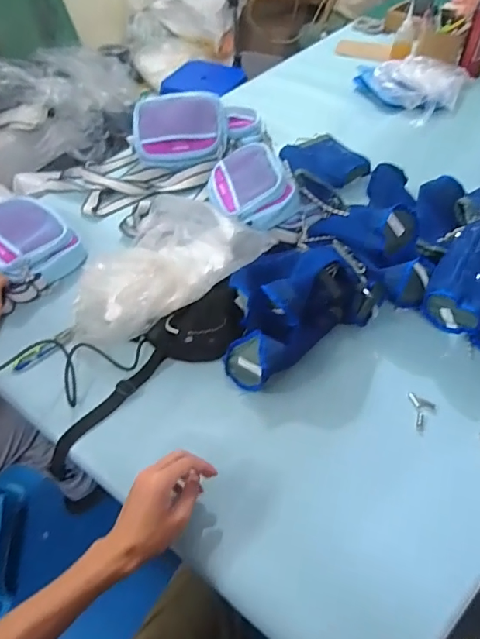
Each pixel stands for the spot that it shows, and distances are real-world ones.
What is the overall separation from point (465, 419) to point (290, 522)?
314 mm

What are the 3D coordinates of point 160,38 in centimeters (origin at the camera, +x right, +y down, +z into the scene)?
(-41.1, -146.8, 234.2)

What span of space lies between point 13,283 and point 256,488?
564mm

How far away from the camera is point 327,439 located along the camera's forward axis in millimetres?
672

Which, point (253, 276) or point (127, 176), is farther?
point (127, 176)

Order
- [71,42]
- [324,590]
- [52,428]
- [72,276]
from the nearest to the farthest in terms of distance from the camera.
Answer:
[324,590]
[52,428]
[72,276]
[71,42]

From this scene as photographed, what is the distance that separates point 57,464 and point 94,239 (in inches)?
19.00

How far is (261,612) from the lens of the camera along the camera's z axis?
0.550 metres

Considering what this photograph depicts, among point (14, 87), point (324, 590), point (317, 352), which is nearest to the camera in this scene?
point (324, 590)

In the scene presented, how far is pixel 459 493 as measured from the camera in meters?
0.606

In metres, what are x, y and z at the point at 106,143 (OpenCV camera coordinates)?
(-0.614, -0.819, 2.112)

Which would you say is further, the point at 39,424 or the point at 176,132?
the point at 176,132

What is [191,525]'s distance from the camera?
0.597 metres

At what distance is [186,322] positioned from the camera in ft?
2.536

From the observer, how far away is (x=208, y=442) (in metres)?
0.681

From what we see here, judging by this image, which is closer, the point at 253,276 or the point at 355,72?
the point at 253,276

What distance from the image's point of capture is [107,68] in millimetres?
2232

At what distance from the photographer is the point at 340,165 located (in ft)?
3.448

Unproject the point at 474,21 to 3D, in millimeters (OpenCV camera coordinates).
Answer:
(730, -929, 1337)

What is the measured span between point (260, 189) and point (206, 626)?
0.728 meters

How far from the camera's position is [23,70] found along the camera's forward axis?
1840mm

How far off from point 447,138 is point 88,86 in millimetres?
1602

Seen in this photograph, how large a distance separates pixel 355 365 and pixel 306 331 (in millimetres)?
100
